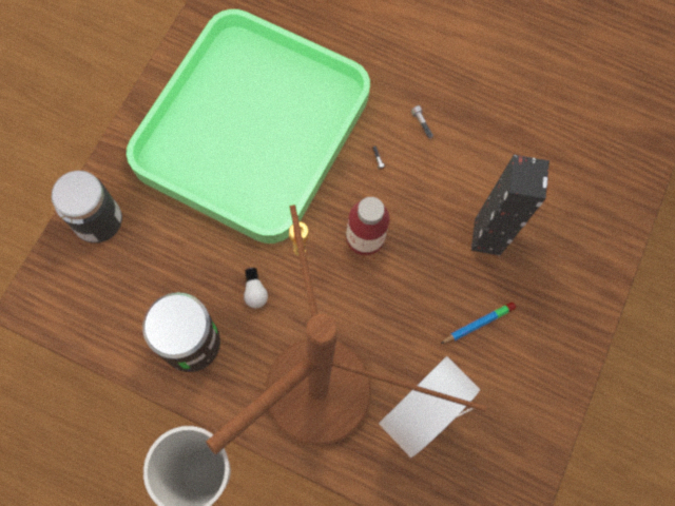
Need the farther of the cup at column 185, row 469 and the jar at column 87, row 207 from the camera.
the jar

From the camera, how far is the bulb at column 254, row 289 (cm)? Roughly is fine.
around 91 centimetres

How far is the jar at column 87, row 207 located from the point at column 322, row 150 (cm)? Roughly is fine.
around 32 centimetres

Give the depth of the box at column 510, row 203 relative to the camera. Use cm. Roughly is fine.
around 80 centimetres

